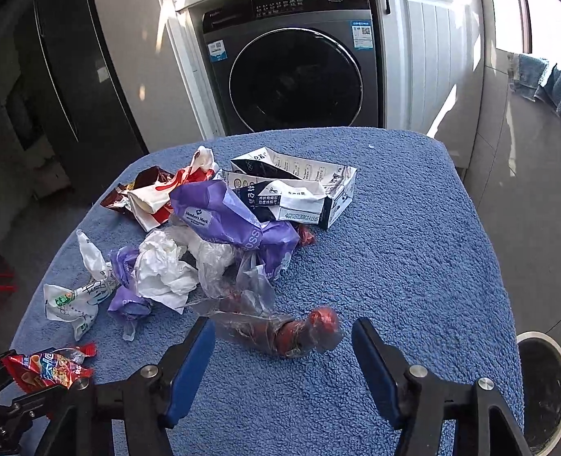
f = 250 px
The distance between the lens and pixel (415, 352) is 12.8 cm.
The estimated depth of pixel (394, 215) from the camera is 21.7 cm.
Looking through the camera, pixel (371, 401) is about 11.2 cm away.
